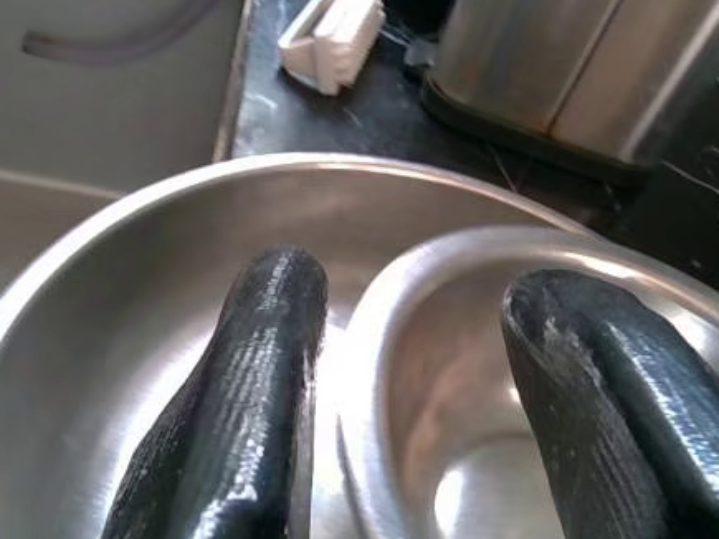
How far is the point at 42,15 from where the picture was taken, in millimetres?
422 mm.
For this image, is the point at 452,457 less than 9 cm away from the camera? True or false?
False.
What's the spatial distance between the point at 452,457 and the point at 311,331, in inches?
3.4 in.
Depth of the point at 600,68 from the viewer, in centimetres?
27.0 cm.
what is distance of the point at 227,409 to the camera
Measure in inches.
2.5 in.
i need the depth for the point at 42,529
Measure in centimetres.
11.3 cm.
